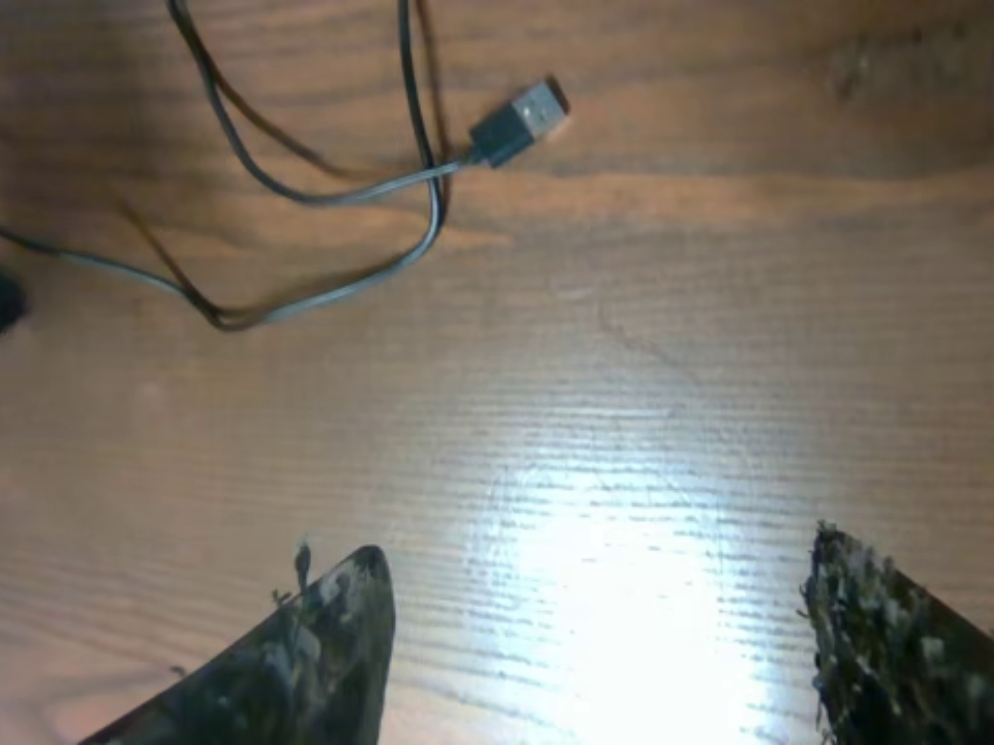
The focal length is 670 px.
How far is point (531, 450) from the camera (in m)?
0.232
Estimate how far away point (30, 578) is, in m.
0.310
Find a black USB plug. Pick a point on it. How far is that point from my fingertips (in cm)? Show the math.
Where the fingertips would meet: at (582, 616), depth ≈ 9.5 cm
Black USB plug: at (510, 131), depth ≈ 21.2 cm
Forward = object depth − fingertip depth = 21.2 − 9.5 = 11.7 cm
Right of the fingertips ≈ -2.3 cm
Down from the fingertips ≈ -11.0 cm
Distance = √(forward² + right² + down²) = √(11.7² + (-2.3)² + (-11.0)²) = 16.2 cm
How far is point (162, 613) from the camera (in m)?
0.292
